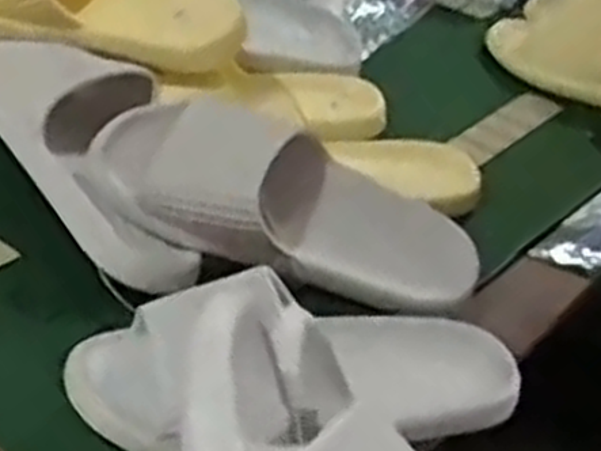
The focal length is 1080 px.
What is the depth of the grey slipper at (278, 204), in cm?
73.2
